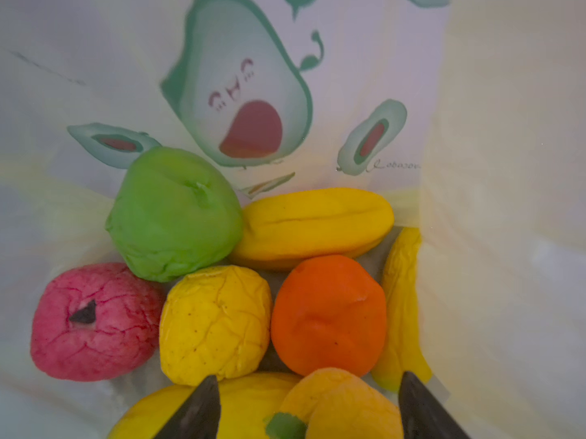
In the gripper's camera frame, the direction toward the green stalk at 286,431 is down.
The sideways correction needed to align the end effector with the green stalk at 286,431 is 0.7 centimetres to the left.
